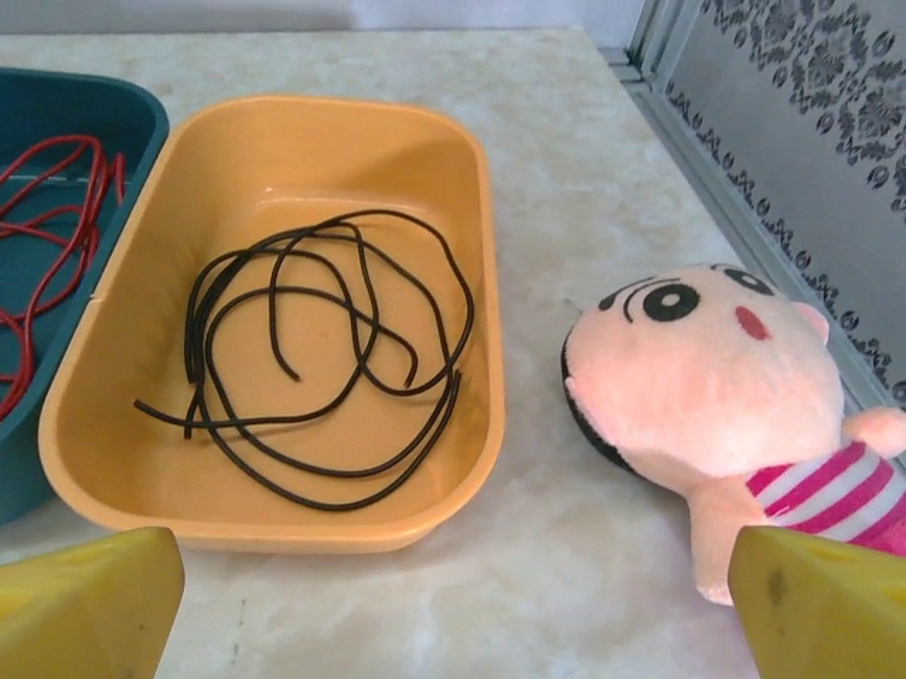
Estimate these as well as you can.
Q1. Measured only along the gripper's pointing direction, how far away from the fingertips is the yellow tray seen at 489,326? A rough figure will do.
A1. 6 in

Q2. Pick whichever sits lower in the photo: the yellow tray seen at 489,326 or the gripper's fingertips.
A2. The gripper's fingertips

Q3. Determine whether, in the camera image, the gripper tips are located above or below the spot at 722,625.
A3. Above

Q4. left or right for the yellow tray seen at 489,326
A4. Right

